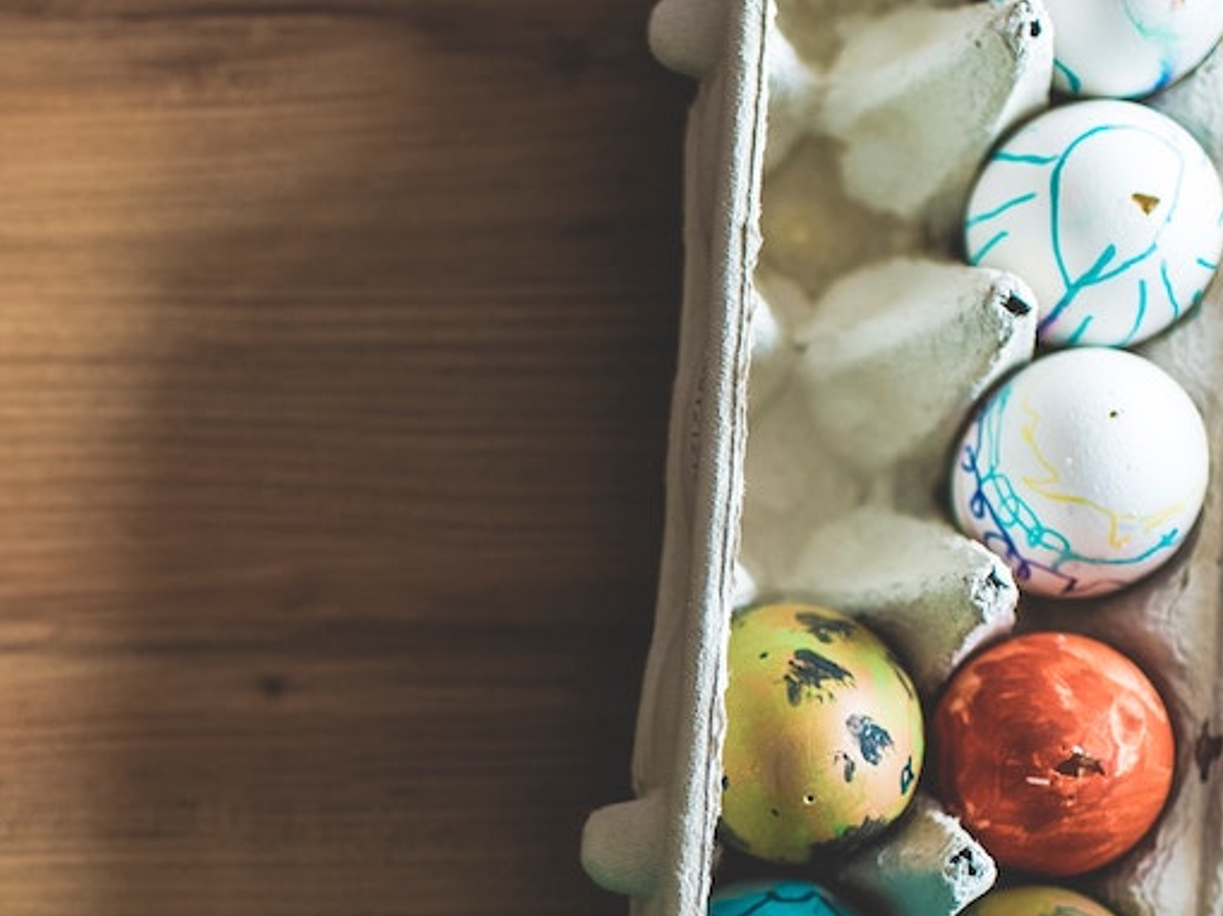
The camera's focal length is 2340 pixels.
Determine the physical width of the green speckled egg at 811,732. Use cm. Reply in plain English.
About 4.5 centimeters across.
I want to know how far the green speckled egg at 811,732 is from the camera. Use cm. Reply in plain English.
Close to 40.7 centimeters.
